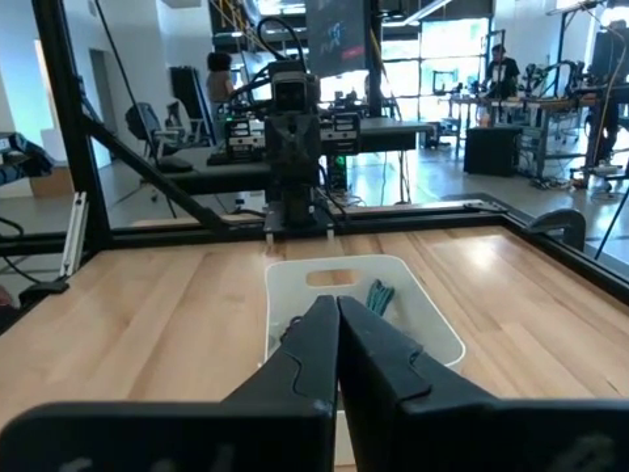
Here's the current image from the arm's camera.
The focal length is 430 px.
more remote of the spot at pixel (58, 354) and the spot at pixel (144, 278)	the spot at pixel (144, 278)
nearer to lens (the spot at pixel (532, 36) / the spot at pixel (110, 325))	the spot at pixel (110, 325)
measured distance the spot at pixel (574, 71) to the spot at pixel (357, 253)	4.280 m
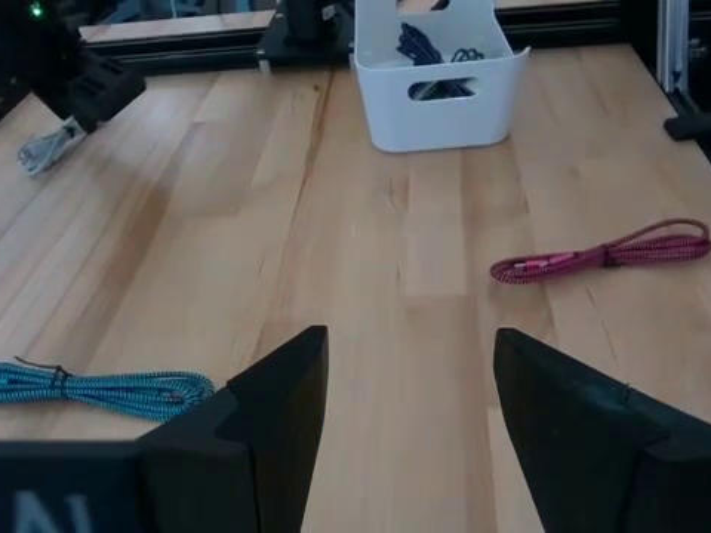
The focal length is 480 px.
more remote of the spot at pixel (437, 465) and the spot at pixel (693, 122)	the spot at pixel (693, 122)
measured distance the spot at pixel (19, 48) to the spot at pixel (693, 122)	0.552 m
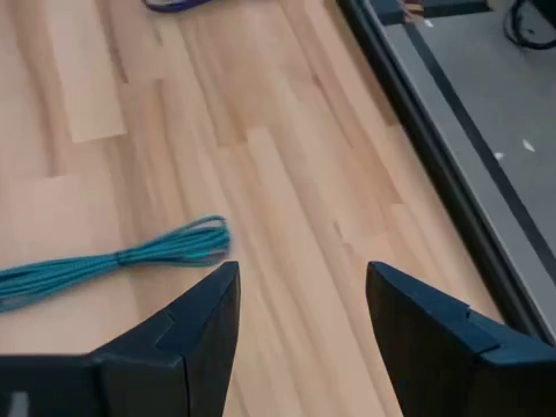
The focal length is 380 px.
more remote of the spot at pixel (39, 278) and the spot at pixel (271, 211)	the spot at pixel (271, 211)
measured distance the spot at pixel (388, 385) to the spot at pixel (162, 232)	0.204 m
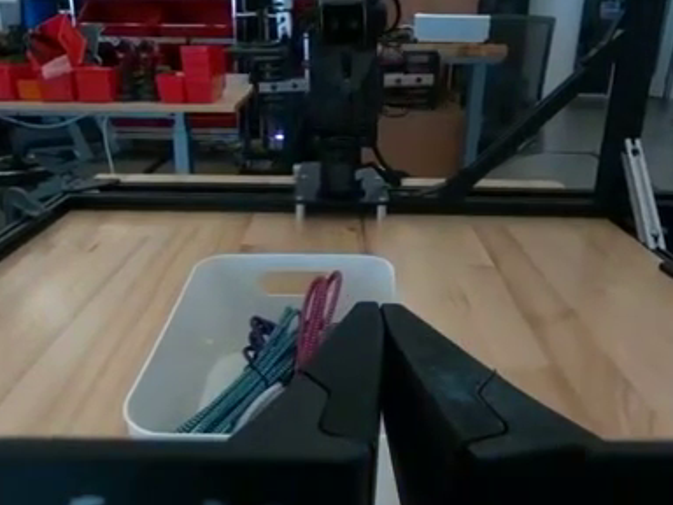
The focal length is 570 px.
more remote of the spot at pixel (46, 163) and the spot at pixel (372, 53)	the spot at pixel (46, 163)
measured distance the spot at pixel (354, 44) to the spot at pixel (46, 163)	3.487 m
